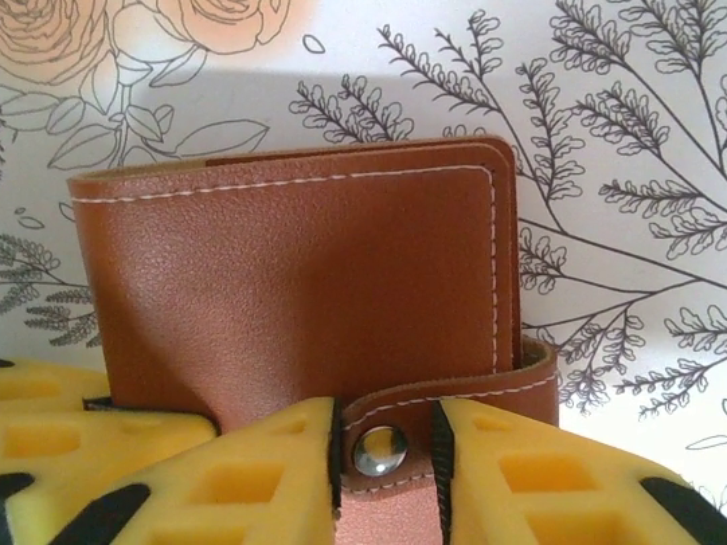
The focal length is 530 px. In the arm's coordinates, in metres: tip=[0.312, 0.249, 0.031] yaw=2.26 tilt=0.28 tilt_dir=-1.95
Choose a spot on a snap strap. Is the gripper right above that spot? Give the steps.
Snap strap: pixel (403, 418)
Going straight down, the gripper lands at: (393, 422)
Offset right in the picture ≈ 0.002 m
Offset up in the picture ≈ 0.002 m
Picture right, in the arm's axes = (cos(yaw), sin(yaw)) = (cos(2.26), sin(2.26)) = (-0.636, 0.772)
Picture up, in the arm's axes = (-sin(yaw), cos(yaw)) = (-0.772, -0.636)
Move = offset right · picture right + offset up · picture up = 0.002 · (-0.636, 0.772) + 0.002 · (-0.772, -0.636) = (-0.003, 0.000) m
Goal = tip + move = (0.312, 0.249) + (-0.003, 0.000) = (0.309, 0.249) m
Length of the move = √((-0.003)² + 0.000²) = 0.003 m
Lined up (within 0.02 m)? 0.003 < 0.02, so yes
